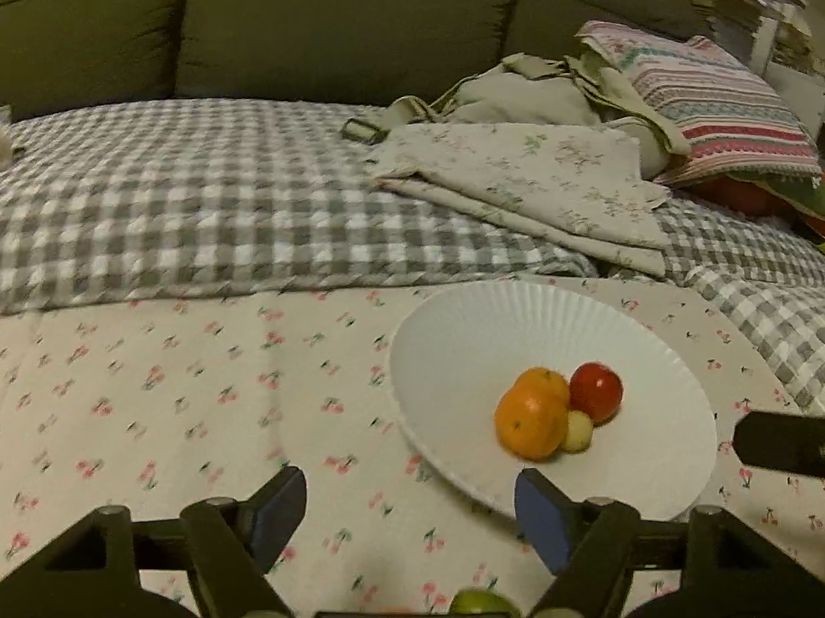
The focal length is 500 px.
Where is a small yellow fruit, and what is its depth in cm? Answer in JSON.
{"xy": [576, 431], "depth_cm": 28.3}
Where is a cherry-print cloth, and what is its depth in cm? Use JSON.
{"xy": [117, 412], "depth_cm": 27.4}
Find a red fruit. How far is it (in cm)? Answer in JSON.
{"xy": [595, 390], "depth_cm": 29.7}
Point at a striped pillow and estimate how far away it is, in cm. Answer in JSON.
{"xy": [720, 103], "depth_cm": 53.4}
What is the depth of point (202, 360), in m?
0.318
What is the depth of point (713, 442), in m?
0.262
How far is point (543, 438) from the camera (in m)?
0.265
